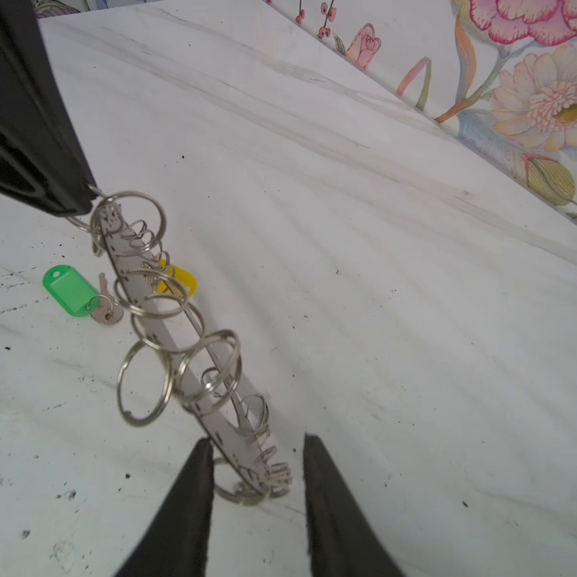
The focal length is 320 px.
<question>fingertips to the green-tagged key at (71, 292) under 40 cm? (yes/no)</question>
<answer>yes</answer>
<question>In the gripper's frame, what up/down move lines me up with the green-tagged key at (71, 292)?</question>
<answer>down by 3.0 cm</answer>
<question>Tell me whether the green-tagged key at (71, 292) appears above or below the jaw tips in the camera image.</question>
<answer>above</answer>
